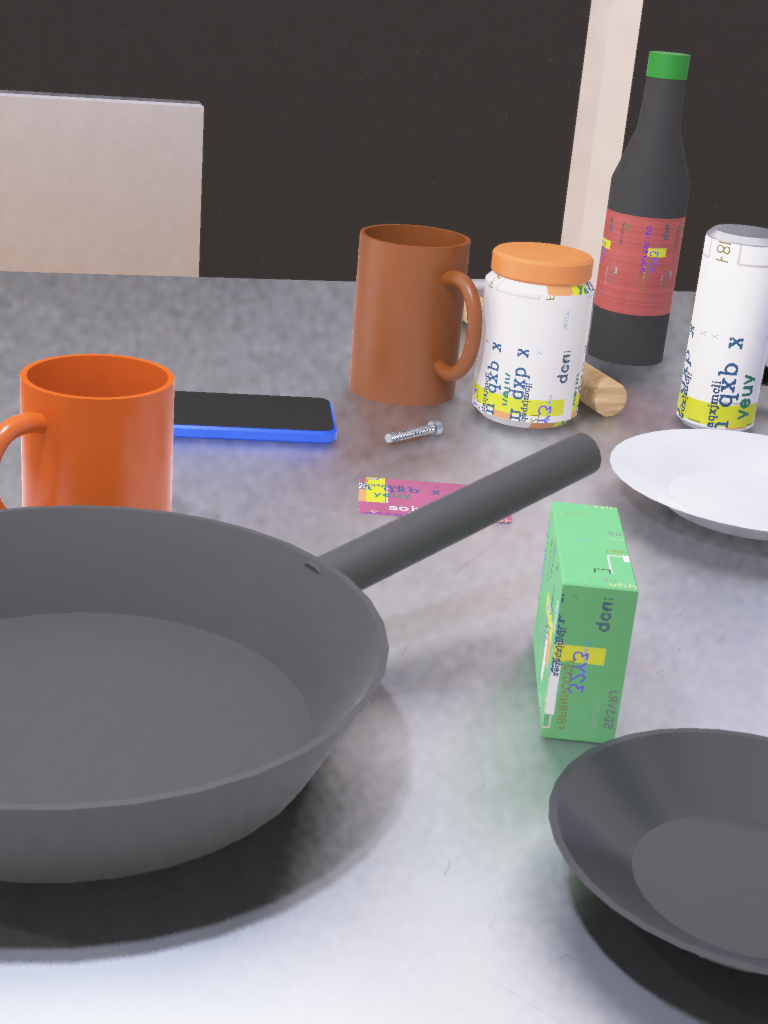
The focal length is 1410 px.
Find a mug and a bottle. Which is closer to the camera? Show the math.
Mug: at (412, 315), depth ~ 93.7 cm
Bottle: at (644, 225), depth ~ 105.9 cm
Comparison: 93.7 < 105.9
Answer: mug
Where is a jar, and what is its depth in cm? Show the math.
Location: (533, 334)
Endpoints: (524, 427), (544, 243)
Size in pixels = sqrt((544 - 524)**2 + (427 - 243)**2) = 185 px
True size ~ 12.3 cm
Depth = focal length * true size / size in pixels = 1410 * 12.3 / 185 = 93.7 cm
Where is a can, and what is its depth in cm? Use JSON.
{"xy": [727, 331], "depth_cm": 92.9}
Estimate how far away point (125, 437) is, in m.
0.670
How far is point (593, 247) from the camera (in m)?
2.545
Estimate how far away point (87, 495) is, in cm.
67.6
